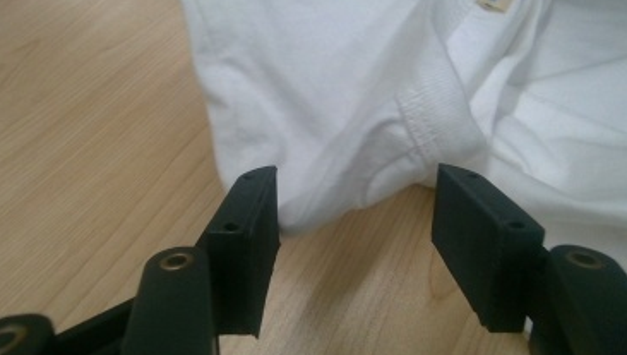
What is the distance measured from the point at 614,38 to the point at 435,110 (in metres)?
0.155

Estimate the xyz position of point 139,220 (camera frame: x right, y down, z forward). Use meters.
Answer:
(-0.078, 0.019, 0.168)

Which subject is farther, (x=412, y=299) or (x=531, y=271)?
(x=412, y=299)

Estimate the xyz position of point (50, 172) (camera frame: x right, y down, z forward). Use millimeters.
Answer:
(-132, -3, 187)

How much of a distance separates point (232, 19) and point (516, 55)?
0.130 metres

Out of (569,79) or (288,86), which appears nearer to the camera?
(288,86)

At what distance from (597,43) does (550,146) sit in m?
0.074

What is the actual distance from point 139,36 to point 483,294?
0.778ft

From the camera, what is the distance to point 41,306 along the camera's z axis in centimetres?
15.4

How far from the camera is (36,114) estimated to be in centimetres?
20.7

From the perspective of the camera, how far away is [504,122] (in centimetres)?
16.5

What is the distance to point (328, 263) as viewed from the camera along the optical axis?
0.149 metres

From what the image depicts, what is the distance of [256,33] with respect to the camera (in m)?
0.137

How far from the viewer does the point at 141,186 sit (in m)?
0.177

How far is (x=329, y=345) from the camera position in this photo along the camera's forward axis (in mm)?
134

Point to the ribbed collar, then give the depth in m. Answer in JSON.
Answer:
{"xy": [427, 114], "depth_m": 0.102}

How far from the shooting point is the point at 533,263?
71mm

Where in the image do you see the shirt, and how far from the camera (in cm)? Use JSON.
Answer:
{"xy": [367, 103], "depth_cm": 11.3}

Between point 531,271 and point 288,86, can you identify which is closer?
point 531,271
